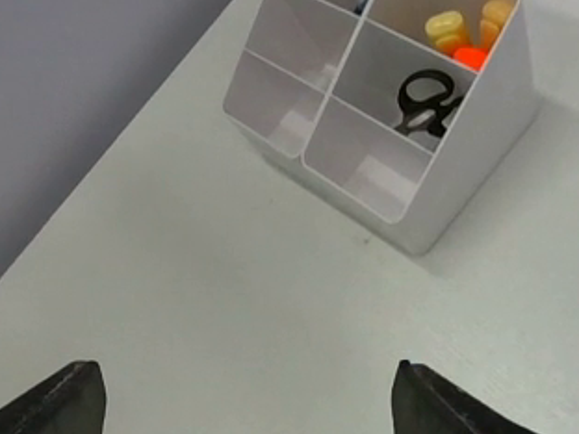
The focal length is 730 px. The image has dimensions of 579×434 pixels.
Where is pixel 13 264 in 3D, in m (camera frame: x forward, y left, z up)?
(0.725, 0.280, -0.048)

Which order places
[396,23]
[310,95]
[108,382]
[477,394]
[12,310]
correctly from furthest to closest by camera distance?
[12,310] > [108,382] > [310,95] > [396,23] > [477,394]

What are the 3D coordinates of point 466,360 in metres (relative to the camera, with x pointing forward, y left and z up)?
(0.498, -0.120, -0.098)

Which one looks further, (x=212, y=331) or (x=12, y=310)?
(x=12, y=310)

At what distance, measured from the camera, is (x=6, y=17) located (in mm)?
619

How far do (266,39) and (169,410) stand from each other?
30.2 cm

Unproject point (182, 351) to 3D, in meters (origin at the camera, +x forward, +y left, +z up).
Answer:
(0.593, 0.088, -0.111)

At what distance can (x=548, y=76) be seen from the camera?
560 millimetres

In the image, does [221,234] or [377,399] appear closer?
[377,399]

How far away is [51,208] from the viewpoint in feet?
2.491

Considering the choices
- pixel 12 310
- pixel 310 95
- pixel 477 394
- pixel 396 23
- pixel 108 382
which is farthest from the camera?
pixel 12 310

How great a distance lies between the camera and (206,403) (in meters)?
0.565

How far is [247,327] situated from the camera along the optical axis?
0.578 m

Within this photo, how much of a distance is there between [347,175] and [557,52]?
0.584ft

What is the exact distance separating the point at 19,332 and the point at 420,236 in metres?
0.394

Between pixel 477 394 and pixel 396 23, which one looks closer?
pixel 477 394

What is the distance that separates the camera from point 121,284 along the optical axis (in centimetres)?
64.7

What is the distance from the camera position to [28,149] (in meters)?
0.701

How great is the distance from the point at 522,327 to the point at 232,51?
37.7cm

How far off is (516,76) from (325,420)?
10.50 inches

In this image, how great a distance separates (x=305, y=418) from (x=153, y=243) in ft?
0.722

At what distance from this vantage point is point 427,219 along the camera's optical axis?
0.507 m

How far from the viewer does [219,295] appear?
1.970 ft
